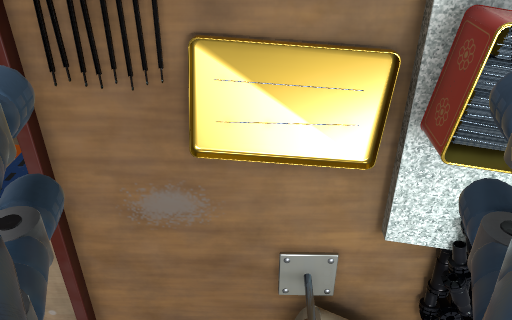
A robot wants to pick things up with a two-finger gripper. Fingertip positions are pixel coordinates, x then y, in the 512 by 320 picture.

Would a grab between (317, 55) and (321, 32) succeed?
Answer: Yes

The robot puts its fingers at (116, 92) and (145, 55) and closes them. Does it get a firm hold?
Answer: No

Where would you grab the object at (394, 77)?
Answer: [[280, 168], [283, 147]]

